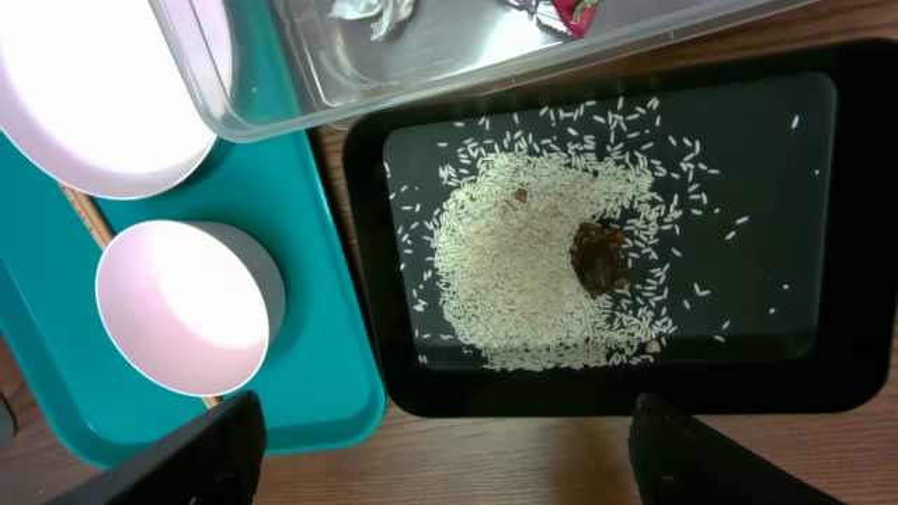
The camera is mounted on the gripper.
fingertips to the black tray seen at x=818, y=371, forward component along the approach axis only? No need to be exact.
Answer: 14 cm
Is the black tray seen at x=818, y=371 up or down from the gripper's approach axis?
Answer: down
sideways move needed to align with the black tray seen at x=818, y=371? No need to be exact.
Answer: right by 22 cm
